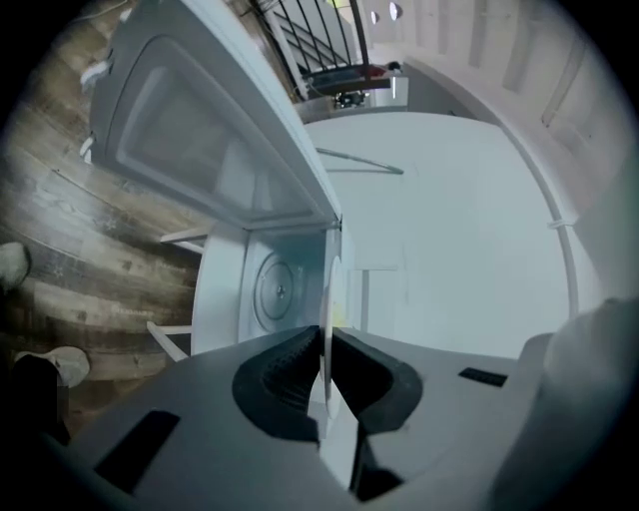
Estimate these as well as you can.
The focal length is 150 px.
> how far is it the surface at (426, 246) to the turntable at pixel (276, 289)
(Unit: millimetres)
Going straight from the surface at (426, 246) to the turntable at pixel (276, 289) covers 620mm.
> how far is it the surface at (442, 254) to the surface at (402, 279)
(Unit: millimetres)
Going straight from the surface at (442, 254) to the surface at (402, 279) covers 218mm.
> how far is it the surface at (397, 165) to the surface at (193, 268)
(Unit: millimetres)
Going straight from the surface at (397, 165) to the surface at (193, 268) covers 1187mm.
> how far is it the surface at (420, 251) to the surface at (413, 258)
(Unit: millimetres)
Going straight from the surface at (420, 251) to the surface at (413, 258) covers 50mm.
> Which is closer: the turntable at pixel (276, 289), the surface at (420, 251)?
Between the turntable at pixel (276, 289) and the surface at (420, 251), the one closer to the camera is the turntable at pixel (276, 289).
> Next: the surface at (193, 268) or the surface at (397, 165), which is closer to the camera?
Checking the surface at (193, 268) against the surface at (397, 165), the one with less depth is the surface at (193, 268).
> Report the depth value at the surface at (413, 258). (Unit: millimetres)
Judging by eye, the surface at (413, 258) is 570mm from the camera.
